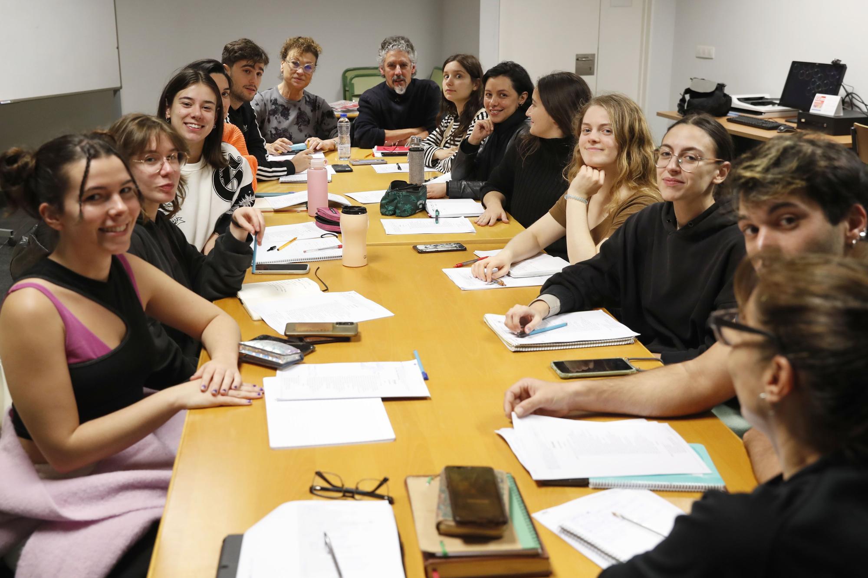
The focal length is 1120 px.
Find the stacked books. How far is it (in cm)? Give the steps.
Pixel: (474, 550)
Edges: (413, 515), (550, 564)
Size in pixels = √((550 − 413)² + (564 − 515)²) = 145 px
Physical size ≈ 21.7 cm
Distance = focal length × physical size ÷ size in pixels = 1120 × 21.7 ÷ 145 = 167.6 cm
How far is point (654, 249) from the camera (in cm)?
265.7
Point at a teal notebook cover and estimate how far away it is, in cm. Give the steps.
Pixel: (667, 480)
Edges: (587, 485), (719, 475)
Size in pixels = √((719 − 587)² + (485 − 475)²) = 132 px
Physical size ≈ 22.0 cm
Distance = focal length × physical size ÷ size in pixels = 1120 × 22.0 ÷ 132 = 186.7 cm
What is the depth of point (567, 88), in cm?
351.8
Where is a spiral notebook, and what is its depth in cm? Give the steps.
Pixel: (566, 336)
Edges: (494, 334), (635, 332)
Size in pixels = √((635 − 494)² + (334 − 332)²) = 141 px
Physical size ≈ 30.7 cm
Distance = focal length × physical size ÷ size in pixels = 1120 × 30.7 ÷ 141 = 243.9 cm
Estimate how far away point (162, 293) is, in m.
2.360
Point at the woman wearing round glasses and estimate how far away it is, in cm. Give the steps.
Pixel: (171, 243)
Edges: (147, 115), (194, 370)
Size in pixels = √((194 − 147)² + (370 − 115)²) = 259 px
Physical size ≈ 62.7 cm
Distance = focal length × physical size ÷ size in pixels = 1120 × 62.7 ÷ 259 = 271.1 cm
